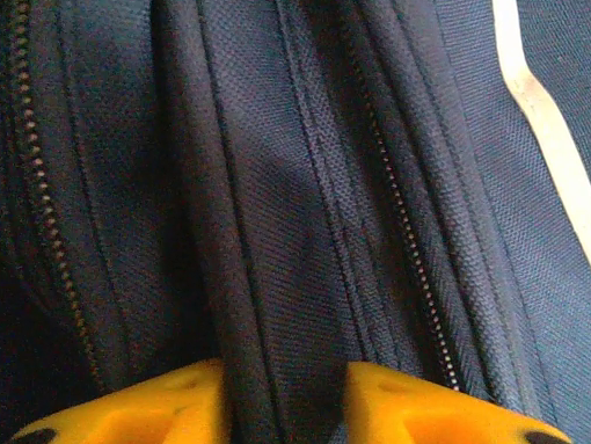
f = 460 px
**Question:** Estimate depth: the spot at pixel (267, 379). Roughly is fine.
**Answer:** About 81 mm from the camera.

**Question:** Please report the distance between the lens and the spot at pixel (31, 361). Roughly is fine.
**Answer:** Maybe 90 mm.

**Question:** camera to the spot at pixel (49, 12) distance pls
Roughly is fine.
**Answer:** I'd estimate 73 mm.

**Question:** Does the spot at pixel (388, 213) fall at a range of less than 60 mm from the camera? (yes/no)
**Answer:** no

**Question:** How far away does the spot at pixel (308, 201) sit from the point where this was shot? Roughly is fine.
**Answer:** Its depth is about 87 mm.

